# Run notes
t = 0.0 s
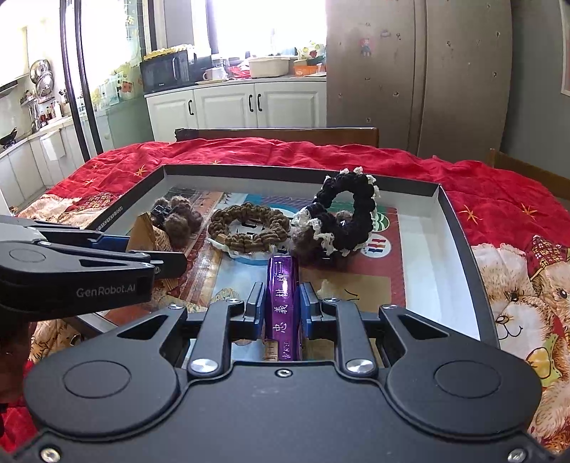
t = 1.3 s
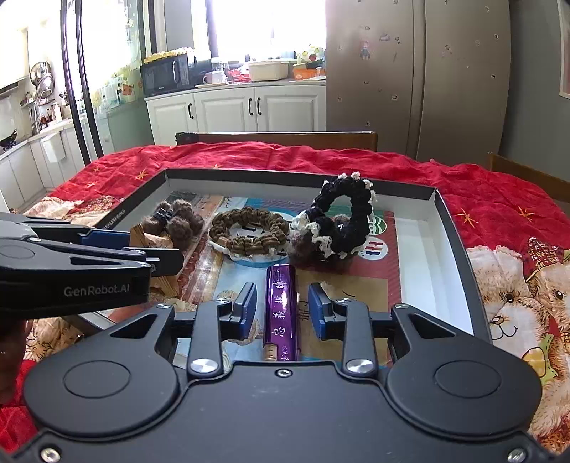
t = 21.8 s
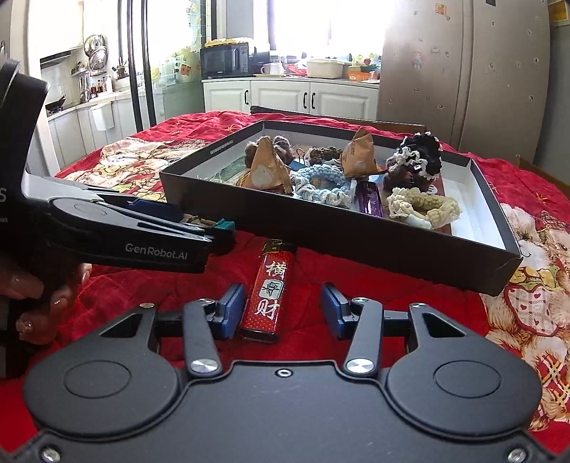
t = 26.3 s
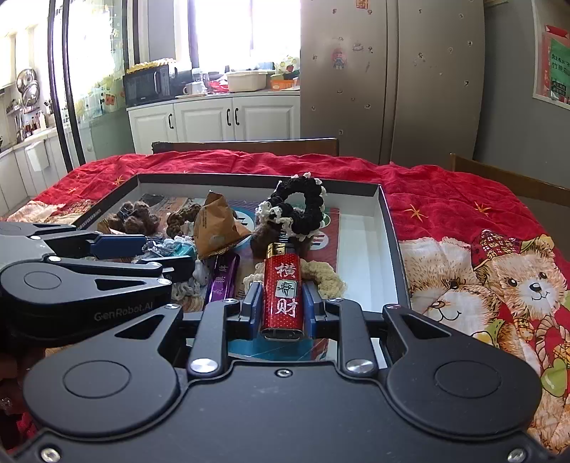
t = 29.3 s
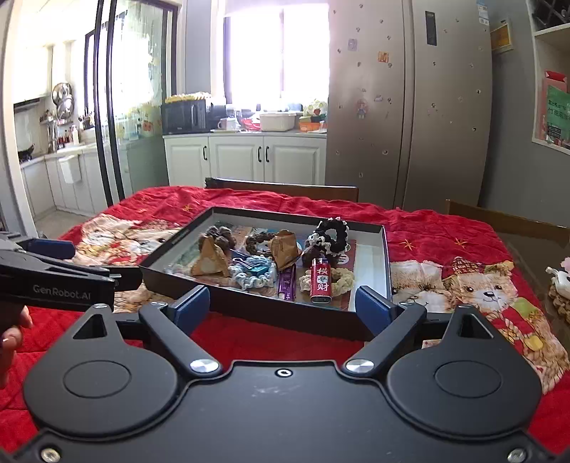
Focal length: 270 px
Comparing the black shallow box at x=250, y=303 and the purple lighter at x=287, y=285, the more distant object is the purple lighter.
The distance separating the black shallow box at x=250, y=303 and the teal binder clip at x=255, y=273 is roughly 7 cm.
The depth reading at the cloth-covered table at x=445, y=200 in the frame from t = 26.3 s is 32 cm.
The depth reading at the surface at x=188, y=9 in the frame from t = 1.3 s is 152 cm.
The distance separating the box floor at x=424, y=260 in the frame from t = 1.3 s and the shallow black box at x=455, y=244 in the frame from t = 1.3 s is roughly 3 cm.
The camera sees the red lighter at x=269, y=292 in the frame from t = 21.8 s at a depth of 16 cm.
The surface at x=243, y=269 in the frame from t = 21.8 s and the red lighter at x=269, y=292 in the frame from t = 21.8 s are 4 cm apart.
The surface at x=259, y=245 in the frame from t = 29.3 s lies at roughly 43 cm from the camera.
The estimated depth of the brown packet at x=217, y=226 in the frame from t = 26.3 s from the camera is 20 cm.
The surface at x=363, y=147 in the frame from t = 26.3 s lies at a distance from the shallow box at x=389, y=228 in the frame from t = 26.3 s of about 109 cm.
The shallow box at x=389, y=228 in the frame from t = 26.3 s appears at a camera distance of 21 cm.
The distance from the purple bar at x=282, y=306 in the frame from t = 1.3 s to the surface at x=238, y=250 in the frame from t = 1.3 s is 6 cm.
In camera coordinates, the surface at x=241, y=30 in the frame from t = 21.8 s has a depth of 184 cm.
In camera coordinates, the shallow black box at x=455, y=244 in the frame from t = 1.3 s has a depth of 18 cm.
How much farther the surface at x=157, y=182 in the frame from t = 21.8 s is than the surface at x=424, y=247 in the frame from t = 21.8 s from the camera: 15 cm.
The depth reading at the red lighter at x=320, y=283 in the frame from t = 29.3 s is 30 cm.
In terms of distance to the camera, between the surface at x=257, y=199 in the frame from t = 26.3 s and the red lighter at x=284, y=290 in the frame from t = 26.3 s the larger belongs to the surface at x=257, y=199 in the frame from t = 26.3 s.
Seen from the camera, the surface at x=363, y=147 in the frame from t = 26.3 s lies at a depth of 120 cm.
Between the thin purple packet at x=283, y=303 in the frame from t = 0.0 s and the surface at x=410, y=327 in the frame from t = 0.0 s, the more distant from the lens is the thin purple packet at x=283, y=303 in the frame from t = 0.0 s.
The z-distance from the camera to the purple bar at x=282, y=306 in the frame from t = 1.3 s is 16 cm.
